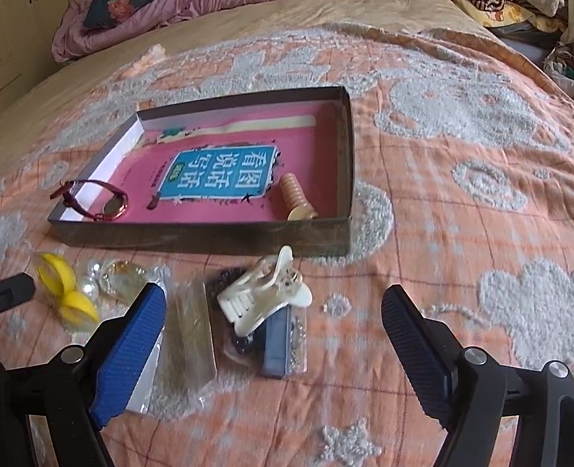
The camera sees point (351,343) at a depth of 20 centimeters.
Along the camera's viewing axis, point (462,140) is 31 centimeters out.
Looking at point (444,46) and point (242,197), what sits nearer the lens is point (242,197).
Of the two, point (364,380) and point (18,206), the farther is point (18,206).
The estimated depth of point (57,286) from the camera is 20 centimeters.
Point (351,343) lies at a distance from point (364,380) of about 3 centimeters.
